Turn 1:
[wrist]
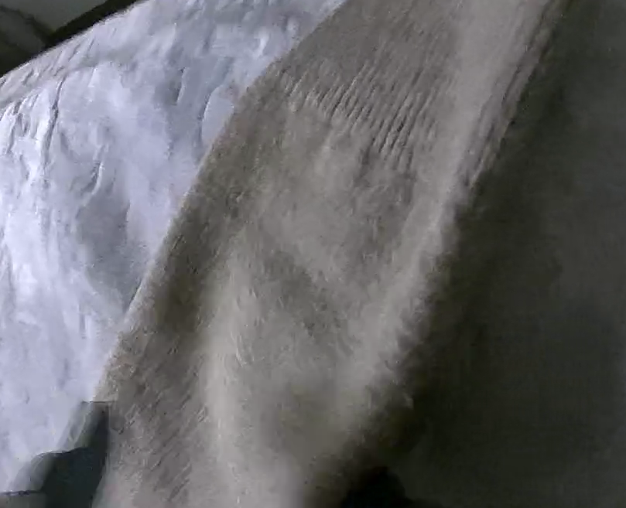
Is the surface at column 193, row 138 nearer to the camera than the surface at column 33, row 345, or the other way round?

the surface at column 193, row 138

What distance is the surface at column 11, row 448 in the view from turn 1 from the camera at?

23.6cm

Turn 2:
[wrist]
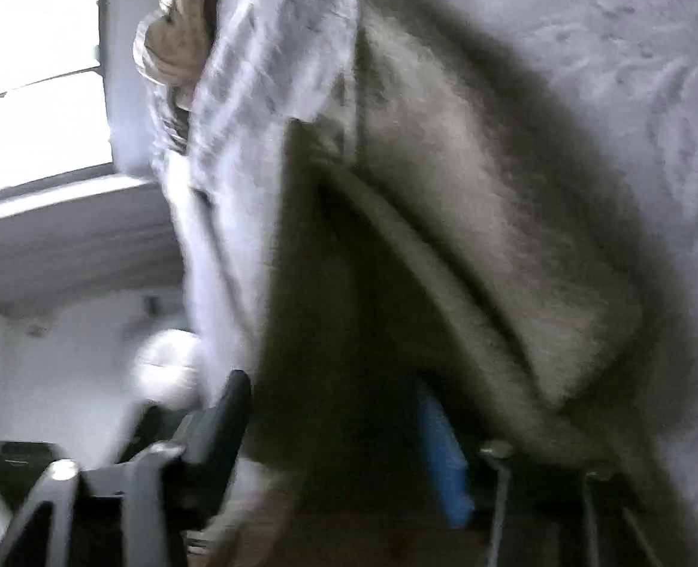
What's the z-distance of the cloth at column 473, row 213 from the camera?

9.6cm

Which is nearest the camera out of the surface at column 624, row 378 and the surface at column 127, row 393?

the surface at column 624, row 378

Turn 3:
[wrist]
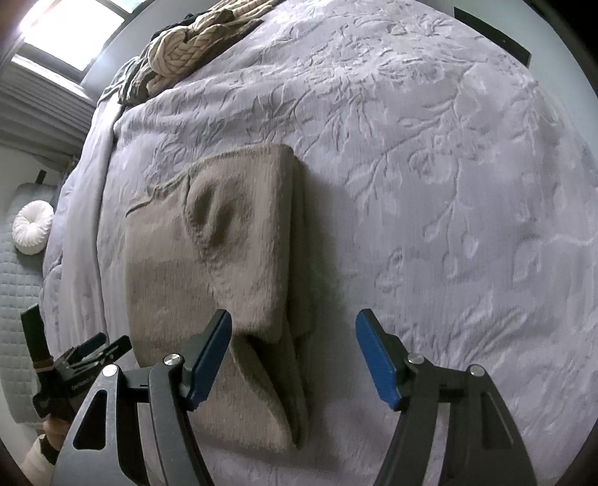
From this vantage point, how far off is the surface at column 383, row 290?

14.4cm

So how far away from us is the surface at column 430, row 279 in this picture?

12.8cm

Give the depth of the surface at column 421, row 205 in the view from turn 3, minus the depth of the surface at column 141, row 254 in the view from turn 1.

-3.0cm

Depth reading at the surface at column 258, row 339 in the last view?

14.7cm

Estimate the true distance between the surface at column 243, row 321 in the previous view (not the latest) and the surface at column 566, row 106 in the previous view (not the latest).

56.0cm

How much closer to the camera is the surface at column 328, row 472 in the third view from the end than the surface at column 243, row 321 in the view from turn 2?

48.7cm

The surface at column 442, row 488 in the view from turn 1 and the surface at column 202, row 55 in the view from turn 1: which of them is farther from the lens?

the surface at column 202, row 55 in the view from turn 1

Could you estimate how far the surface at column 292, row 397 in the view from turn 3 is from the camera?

13.8cm

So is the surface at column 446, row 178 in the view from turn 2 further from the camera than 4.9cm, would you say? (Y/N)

Y

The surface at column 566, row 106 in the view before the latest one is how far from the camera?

8.0cm

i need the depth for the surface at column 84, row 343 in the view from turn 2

177.4cm

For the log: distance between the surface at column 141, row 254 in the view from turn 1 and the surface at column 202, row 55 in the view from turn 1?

7.7cm

